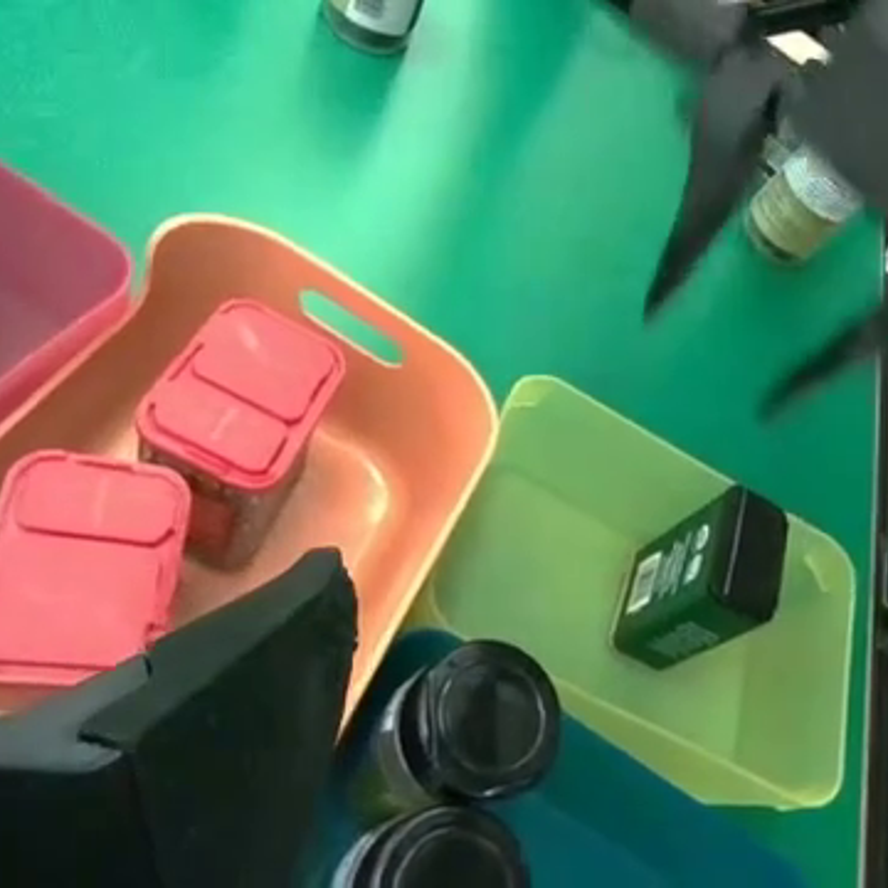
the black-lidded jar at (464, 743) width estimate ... 3.8 centimeters
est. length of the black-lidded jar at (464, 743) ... 5.6 centimeters
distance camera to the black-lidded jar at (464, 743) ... 21.5 centimeters
